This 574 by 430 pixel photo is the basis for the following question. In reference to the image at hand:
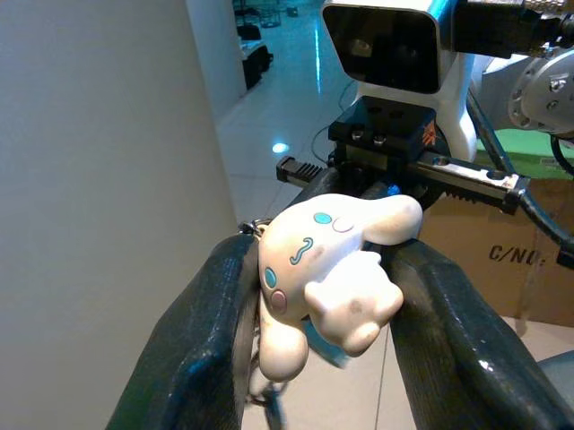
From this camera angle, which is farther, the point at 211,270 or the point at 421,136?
the point at 421,136

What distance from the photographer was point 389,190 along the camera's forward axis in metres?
0.147

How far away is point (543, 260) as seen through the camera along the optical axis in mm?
818

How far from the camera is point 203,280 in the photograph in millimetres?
74

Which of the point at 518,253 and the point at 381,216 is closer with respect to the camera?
the point at 381,216

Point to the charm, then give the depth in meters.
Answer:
[332, 269], 0.086 meters

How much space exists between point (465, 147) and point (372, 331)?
11.3 cm

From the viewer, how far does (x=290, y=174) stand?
0.182 meters

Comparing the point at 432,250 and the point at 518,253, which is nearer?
the point at 432,250

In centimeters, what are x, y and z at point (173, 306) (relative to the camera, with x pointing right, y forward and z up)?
(-2.2, 7.0, -1.7)

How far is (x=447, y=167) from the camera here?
0.140 m

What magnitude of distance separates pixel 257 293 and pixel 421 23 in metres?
0.095

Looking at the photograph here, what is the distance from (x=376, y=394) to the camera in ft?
3.011

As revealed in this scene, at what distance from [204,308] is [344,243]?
0.037m

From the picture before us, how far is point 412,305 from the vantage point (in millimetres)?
79

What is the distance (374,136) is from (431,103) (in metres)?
0.029

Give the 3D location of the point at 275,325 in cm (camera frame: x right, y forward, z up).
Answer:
(-0.3, 8.9, -2.7)

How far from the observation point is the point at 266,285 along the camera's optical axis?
0.294ft
